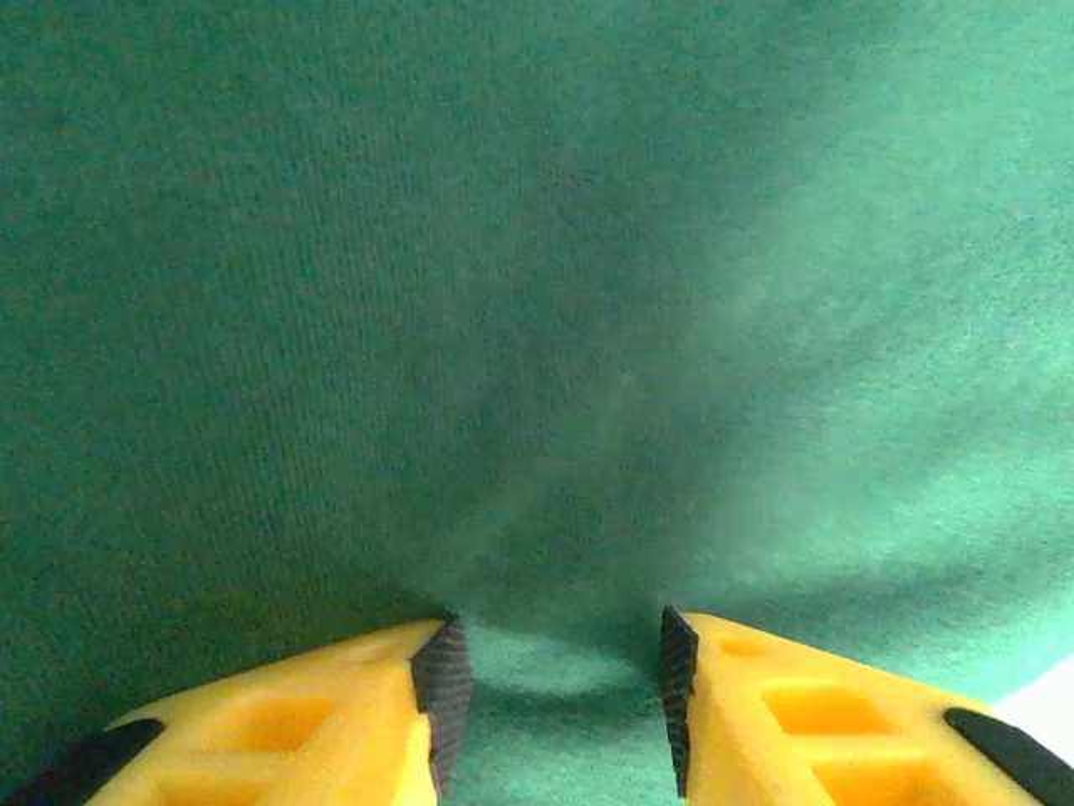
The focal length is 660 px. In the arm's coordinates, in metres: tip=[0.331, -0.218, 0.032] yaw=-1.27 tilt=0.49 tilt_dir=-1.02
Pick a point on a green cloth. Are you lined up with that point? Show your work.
Green cloth: at (549, 319)
Where the gripper would land: (540, 637)
Error right in the picture ≈ 0.005 m
Error up in the picture ≈ 0.046 m
Picture right, in the arm's axes = (cos(yaw), sin(yaw)) = (cos(-1.27), sin(-1.27)) = (0.296, -0.955)
Picture up, in the arm's axes = (-sin(yaw), cos(yaw)) = (0.955, 0.296)
Move = error right · picture right + error up · picture up = 0.005 · (0.296, -0.955) + 0.046 · (0.955, 0.296) = (0.045, 0.009) m
New position = tip + move = (0.331, -0.218) + (0.045, 0.009) = (0.376, -0.209) m
Length of the move = √(0.045² + 0.009²) = 0.046 m
Lined up (within 0.02 m)? 0.046 ≥ 0.02, so no
